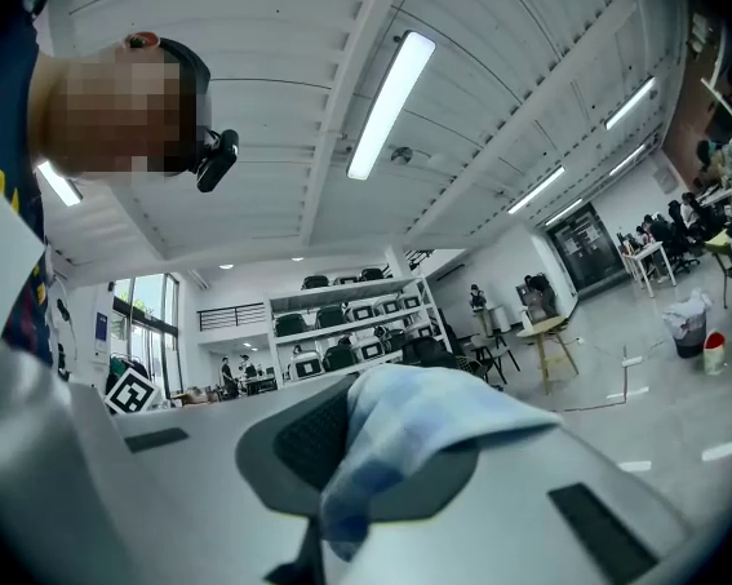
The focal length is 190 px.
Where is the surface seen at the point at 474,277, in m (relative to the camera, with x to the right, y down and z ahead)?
(3.168, -0.423, 5.243)

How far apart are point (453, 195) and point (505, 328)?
405.9 cm

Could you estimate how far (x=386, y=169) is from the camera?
1988mm

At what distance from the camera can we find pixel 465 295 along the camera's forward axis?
5467 mm

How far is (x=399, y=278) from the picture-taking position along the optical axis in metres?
2.488

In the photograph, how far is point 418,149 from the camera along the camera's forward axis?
1.783 m

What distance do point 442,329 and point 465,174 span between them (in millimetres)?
2152

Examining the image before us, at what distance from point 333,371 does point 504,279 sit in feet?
16.344

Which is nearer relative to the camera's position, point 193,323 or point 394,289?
point 394,289

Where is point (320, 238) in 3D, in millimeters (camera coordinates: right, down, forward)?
(-687, -821, 2826)

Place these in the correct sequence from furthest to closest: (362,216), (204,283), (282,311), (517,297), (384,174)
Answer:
(204,283) → (517,297) → (362,216) → (282,311) → (384,174)

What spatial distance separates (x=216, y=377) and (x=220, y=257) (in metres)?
7.093

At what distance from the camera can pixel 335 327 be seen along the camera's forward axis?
1929 millimetres

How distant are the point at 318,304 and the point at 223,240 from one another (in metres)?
1.560

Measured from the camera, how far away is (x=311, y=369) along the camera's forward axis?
1840mm

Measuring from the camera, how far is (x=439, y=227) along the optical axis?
12.019 feet

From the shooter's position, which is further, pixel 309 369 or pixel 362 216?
pixel 362 216

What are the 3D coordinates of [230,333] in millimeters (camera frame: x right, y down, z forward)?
(-5315, 1695, 6677)

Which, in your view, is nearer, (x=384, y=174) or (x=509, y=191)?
(x=384, y=174)

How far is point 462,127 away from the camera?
1.568 m

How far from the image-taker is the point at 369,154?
1348mm

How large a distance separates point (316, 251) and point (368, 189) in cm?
118.2

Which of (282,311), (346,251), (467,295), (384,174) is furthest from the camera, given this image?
(467,295)
